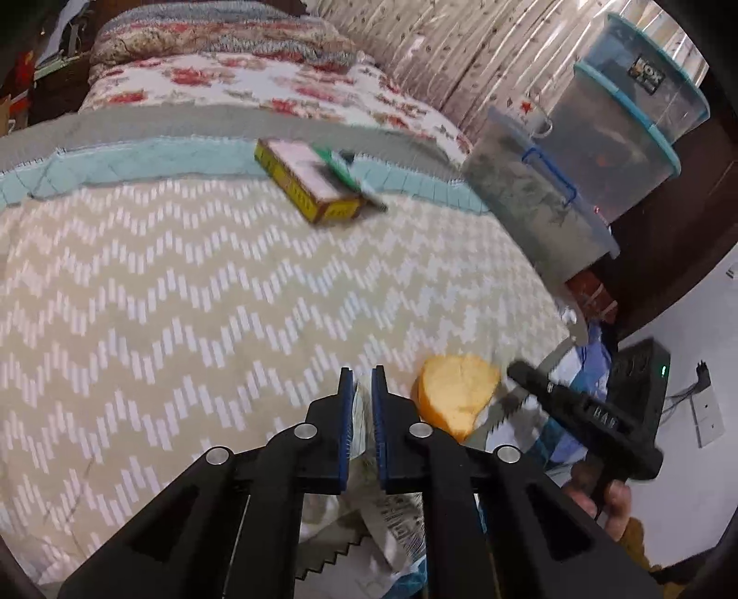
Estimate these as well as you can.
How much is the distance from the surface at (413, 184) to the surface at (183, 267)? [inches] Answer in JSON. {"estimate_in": 13.8}
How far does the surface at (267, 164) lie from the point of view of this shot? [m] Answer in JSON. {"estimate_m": 0.241}
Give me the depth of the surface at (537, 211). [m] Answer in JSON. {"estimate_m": 0.536}
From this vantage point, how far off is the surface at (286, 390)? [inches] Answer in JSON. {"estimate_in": 5.8}
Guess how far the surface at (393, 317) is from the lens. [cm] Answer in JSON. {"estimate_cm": 21.7}
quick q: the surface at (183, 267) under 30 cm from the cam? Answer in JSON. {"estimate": true}
